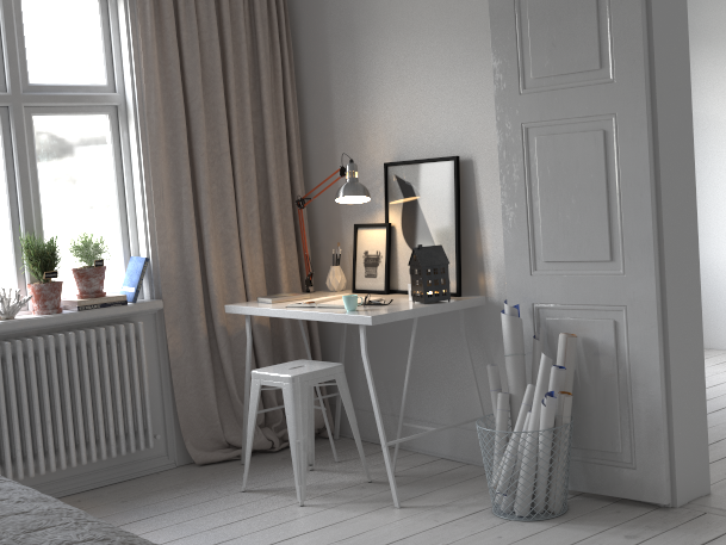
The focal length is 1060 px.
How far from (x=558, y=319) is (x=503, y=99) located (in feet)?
2.95

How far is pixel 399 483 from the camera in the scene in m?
4.57

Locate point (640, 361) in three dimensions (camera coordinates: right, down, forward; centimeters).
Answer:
(104, 33, 392)

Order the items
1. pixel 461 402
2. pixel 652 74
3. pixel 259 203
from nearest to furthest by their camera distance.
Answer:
pixel 652 74 → pixel 461 402 → pixel 259 203

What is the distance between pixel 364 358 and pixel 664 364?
1.18 meters

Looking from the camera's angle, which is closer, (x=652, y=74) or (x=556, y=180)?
(x=652, y=74)

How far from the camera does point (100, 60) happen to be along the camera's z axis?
5.04 metres

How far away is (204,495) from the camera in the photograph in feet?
15.2

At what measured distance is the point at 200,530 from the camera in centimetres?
415

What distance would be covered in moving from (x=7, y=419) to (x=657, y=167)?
290cm

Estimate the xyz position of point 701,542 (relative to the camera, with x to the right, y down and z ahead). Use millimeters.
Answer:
(1154, 919, 3566)

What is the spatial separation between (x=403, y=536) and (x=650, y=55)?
198cm

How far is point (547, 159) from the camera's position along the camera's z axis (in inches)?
161

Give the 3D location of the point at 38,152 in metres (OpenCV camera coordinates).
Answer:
(-1.47, -0.55, 4.86)

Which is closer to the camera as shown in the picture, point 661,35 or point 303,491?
point 661,35

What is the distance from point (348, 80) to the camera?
518 centimetres

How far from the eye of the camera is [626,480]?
4015 mm

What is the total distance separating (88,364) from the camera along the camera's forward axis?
189 inches

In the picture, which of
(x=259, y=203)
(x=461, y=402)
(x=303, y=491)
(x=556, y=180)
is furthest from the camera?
(x=259, y=203)

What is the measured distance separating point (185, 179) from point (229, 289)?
578mm

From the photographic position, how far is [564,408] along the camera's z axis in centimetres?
392

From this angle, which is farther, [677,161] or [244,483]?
[244,483]

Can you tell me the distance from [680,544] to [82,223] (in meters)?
3.02
